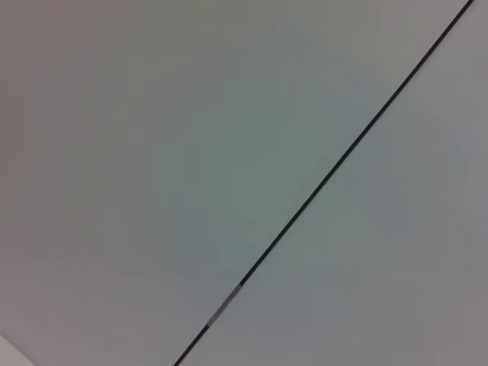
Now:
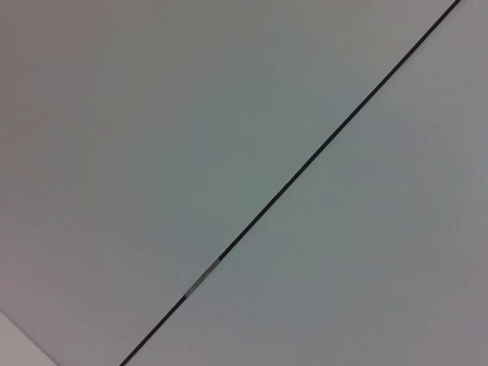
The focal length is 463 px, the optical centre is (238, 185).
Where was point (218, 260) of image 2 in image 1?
[239, 285]
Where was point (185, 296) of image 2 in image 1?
[207, 325]
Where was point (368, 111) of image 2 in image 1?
[386, 120]
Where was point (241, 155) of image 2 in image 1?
[256, 175]
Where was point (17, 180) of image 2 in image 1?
[30, 216]
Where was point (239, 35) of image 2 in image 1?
[246, 51]
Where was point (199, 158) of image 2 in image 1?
[213, 181]
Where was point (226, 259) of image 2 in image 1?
[247, 284]
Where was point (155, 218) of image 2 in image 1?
[172, 246]
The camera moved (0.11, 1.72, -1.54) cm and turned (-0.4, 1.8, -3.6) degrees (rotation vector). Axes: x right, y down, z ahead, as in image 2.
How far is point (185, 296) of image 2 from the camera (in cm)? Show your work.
Match in image 1: (207, 325)
Lens distortion: small
Corrected for the turn = (207, 325) rotated by (0.4, -1.8, 3.6) degrees = (184, 319)
Shift in y = 319 - 296 = 23 px
Pixels from centre = 319 - 185 = 134 px
Depth = (focal length · move down - pixels from centre · move ahead) / shift = (463 · 1.72 - 134 · (-1.54)) / 23 = (796.36 - (-206.36)) / 23 = 1002.72 / 23 = 43.6 cm
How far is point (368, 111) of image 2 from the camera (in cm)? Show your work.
Match in image 1: (386, 120)
Lens distortion: small
Corrected for the turn = (386, 120) rotated by (0.4, -1.8, 3.6) degrees = (374, 126)
Shift in y = 126 - 111 = 15 px
Pixels from centre = 126 - 185 = -59 px
Depth = (focal length · move down - pixels from centre · move ahead) / shift = (463 · 1.72 - (-59) · (-1.54)) / 15 = (796.36 - 90.86) / 15 = 705.5 / 15 = 47.0 cm
